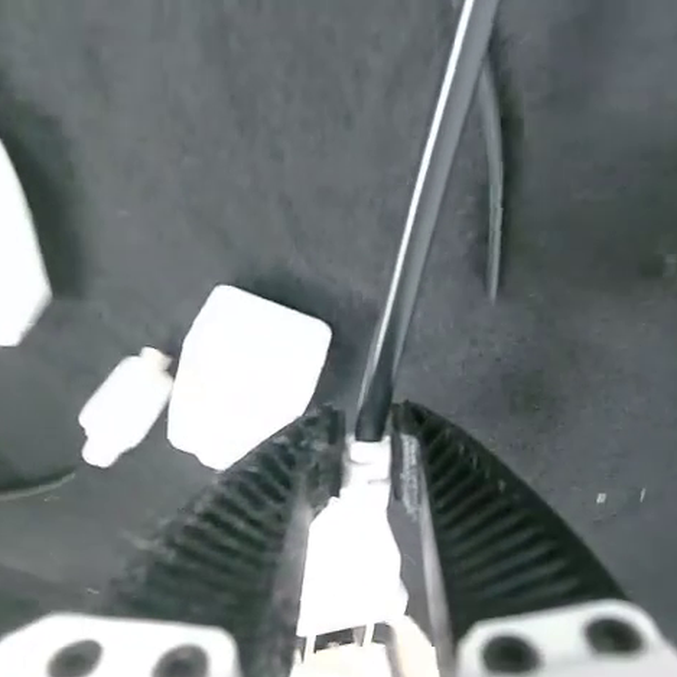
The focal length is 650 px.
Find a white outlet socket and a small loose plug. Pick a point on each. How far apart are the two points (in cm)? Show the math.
White outlet socket: at (243, 373), depth ≈ 15.7 cm
Small loose plug: at (121, 404), depth ≈ 16.6 cm
Gap across the image ≈ 3.4 cm
Depth gap = 16.6 - 15.7 = 0.9 cm
Total distance = sqrt(gap across the image^2 + depth gap^2) = sqrt(3.4^2 + 0.9^2) = 3.5 cm
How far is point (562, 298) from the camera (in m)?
0.150
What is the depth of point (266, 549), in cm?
9.3
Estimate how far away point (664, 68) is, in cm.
11.7
